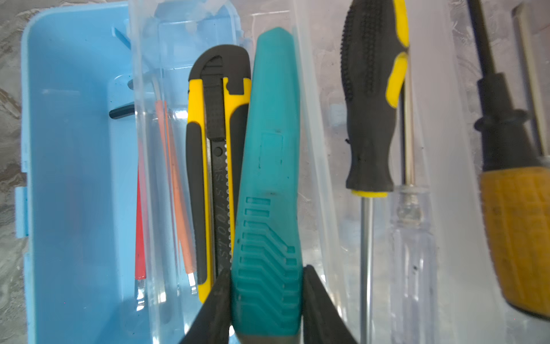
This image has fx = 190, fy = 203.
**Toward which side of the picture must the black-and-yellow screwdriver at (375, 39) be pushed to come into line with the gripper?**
left

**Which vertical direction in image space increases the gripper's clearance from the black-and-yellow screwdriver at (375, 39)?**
down

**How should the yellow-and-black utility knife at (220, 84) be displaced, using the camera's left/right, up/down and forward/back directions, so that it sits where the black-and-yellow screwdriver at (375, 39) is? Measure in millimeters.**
right by 68, up by 0, back by 39

